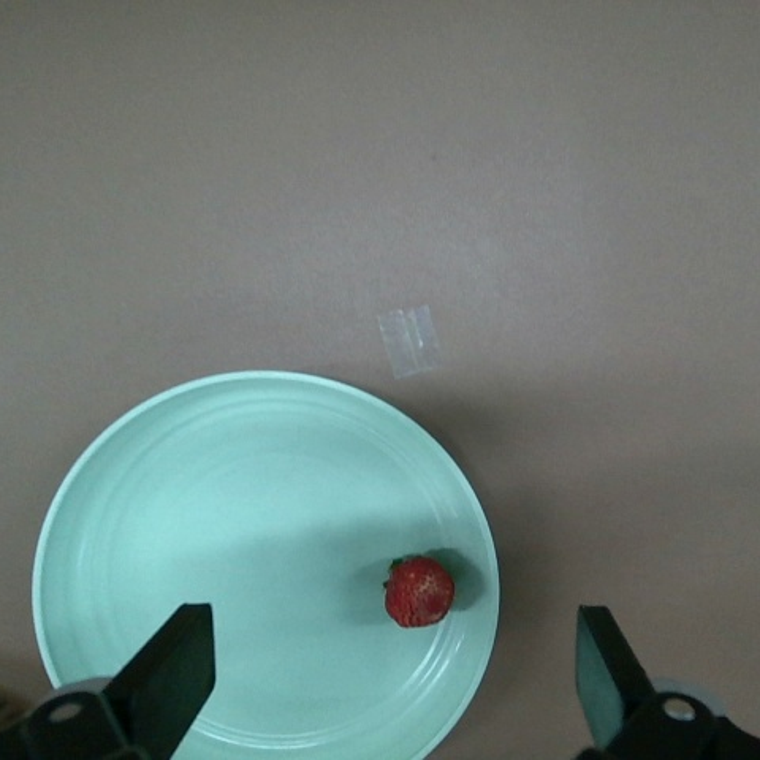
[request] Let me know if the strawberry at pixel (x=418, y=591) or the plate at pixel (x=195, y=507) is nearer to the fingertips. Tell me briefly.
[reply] The strawberry is the nearer one.
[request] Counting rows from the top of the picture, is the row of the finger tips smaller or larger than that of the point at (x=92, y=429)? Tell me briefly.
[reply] The row number is larger for the finger tips.
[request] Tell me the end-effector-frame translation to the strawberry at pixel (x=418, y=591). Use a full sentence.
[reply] Move the gripper 0.3 cm to the right, 3.3 cm down and 9.3 cm forward.
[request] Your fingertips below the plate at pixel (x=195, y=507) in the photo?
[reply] Yes.
